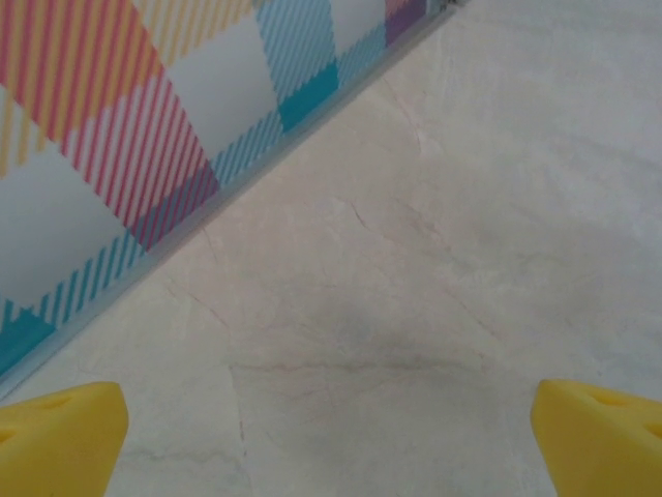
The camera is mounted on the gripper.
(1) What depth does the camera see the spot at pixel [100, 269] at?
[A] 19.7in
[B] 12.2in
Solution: [B] 12.2in
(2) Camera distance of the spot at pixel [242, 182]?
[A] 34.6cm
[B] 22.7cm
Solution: [A] 34.6cm
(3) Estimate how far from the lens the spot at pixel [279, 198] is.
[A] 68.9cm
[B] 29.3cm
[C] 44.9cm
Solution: [B] 29.3cm
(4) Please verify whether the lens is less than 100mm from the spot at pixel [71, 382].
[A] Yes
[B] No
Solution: [B] No
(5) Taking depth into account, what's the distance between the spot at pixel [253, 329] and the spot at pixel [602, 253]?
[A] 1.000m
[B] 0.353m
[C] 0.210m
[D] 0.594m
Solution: [C] 0.210m
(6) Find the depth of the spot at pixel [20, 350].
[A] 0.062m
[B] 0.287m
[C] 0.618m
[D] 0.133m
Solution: [B] 0.287m
